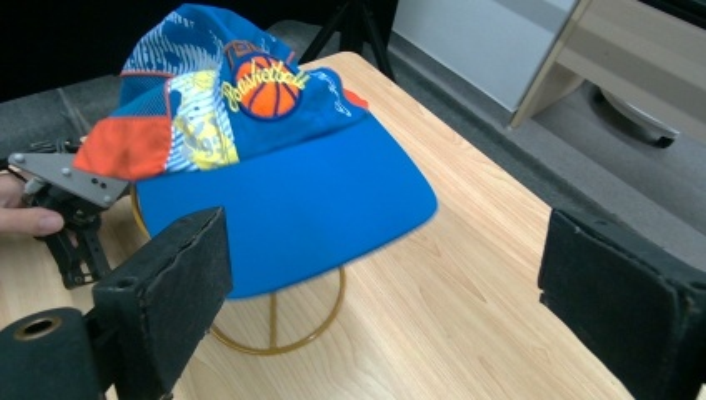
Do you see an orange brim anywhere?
no
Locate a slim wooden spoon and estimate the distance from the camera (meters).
I can't answer that: there isn't a slim wooden spoon in the photo.
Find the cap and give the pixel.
275,157
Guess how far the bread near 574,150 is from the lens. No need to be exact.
The camera can't see the bread from here.
